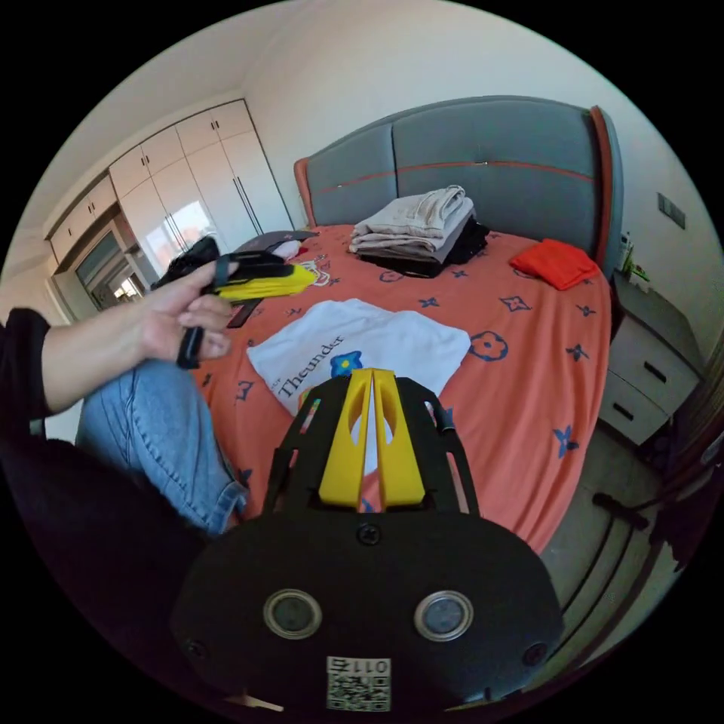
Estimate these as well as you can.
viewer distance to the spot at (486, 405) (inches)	11.5
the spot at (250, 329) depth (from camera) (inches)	25.7
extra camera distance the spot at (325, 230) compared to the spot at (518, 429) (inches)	46.2
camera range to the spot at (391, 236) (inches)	23.6
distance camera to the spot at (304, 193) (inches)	57.0
